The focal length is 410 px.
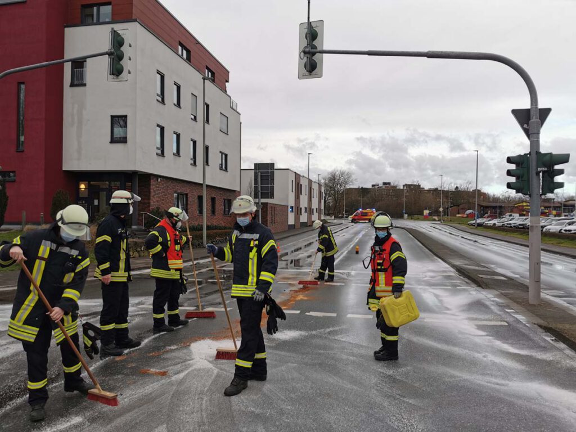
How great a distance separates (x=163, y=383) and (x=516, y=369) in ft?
13.4

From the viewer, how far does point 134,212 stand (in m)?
21.4

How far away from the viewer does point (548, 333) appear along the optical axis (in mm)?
6480

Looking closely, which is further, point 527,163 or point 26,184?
point 26,184

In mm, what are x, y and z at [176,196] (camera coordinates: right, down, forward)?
(-6835, -1188, 25344)

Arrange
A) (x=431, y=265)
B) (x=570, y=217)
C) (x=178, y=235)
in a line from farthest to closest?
(x=570, y=217) > (x=431, y=265) > (x=178, y=235)

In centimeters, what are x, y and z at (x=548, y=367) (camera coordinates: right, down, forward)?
(315, 183, 501)

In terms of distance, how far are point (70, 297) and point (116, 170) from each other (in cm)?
1895

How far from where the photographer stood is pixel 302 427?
3.46 m

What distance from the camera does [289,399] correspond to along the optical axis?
402 centimetres

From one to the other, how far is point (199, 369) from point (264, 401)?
1.11m

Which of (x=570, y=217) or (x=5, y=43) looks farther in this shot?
(x=570, y=217)

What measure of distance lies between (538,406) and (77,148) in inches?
886

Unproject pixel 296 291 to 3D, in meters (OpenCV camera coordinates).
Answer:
(0.22, 1.86, 10.26)

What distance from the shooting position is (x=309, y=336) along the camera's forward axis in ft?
20.3

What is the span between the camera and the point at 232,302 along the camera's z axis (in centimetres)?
864

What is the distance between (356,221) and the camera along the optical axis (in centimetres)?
7069

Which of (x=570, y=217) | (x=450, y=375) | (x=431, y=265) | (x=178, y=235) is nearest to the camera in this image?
(x=450, y=375)

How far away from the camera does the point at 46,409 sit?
376 centimetres

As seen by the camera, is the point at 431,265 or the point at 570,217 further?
the point at 570,217

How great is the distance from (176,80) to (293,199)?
29.1 m

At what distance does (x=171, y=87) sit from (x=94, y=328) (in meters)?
22.5

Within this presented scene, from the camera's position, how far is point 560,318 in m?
7.29
